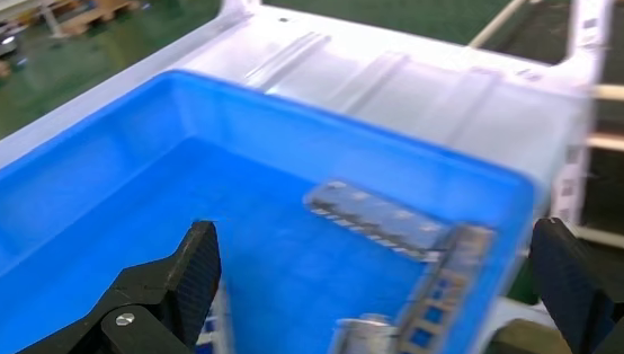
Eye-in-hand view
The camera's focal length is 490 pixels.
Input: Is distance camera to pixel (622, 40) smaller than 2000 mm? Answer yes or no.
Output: yes
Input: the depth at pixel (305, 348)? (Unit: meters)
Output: 0.311
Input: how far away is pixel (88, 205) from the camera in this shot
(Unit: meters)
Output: 0.434
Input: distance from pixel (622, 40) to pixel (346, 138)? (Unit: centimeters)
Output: 108.5
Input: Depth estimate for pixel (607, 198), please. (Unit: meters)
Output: 1.238
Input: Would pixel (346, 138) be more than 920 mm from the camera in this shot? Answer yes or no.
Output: no
